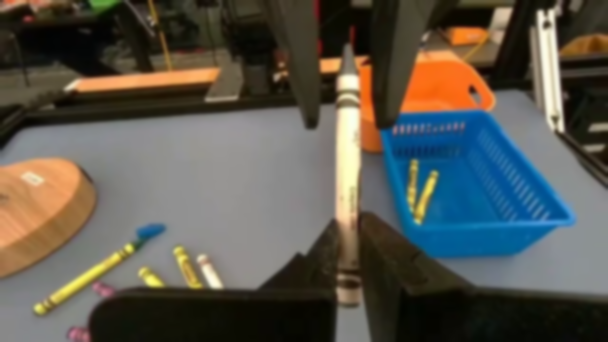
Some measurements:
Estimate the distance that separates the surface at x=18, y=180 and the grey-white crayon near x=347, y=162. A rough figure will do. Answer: approximately 38 cm
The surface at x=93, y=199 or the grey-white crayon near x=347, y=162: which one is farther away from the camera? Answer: the surface at x=93, y=199
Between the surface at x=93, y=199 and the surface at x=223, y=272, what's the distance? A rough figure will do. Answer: approximately 18 cm
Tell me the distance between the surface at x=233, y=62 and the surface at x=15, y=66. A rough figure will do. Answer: approximately 316 cm
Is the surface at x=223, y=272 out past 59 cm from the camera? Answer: no
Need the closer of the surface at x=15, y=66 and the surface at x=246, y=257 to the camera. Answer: the surface at x=246, y=257
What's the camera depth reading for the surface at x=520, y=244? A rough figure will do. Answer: approximately 23 cm
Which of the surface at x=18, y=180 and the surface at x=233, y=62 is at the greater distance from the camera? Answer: the surface at x=233, y=62
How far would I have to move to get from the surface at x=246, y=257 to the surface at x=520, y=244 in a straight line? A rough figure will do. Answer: approximately 22 cm
